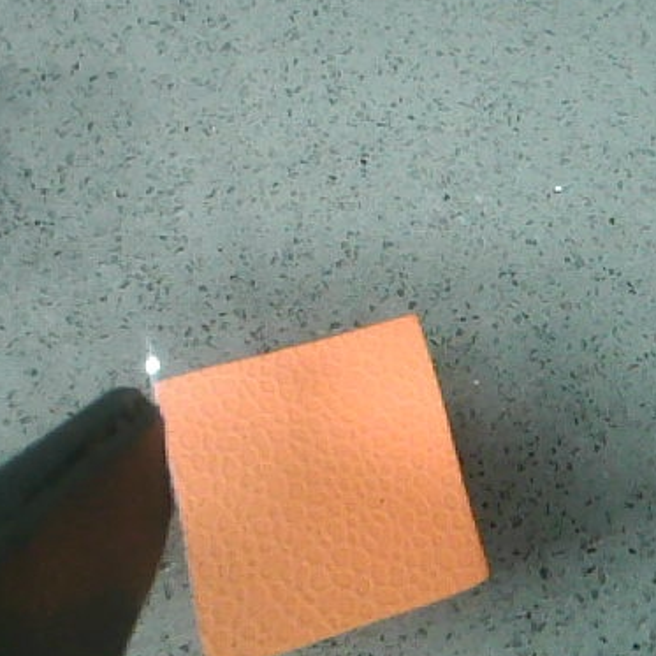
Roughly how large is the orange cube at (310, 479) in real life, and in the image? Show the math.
Actual size ≈ 5.8 cm
Edge pixels: (276, 353), (351, 628)
Apparent size = √((351 − 276)² + (628 − 353)²) = 285 px
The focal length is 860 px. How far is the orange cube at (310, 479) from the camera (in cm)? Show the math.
Distance from the camera = focal length × actual size / apparent size = 860 × 5.8 / 285 = 17.5 cm
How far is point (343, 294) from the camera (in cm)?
26.4
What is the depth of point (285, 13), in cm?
30.3
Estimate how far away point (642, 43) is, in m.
0.315
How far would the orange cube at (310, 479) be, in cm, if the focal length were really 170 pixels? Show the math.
Distance from the camera = focal length × actual size / apparent size = 170 × 5.8 / 285 = 3.5 cm
